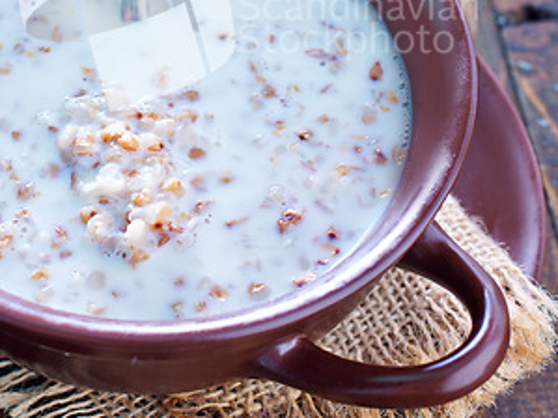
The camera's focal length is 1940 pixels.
<question>The bowl handle at (415,377): how long?
Options: 6.3 cm | 3.6 cm</question>
<answer>6.3 cm</answer>
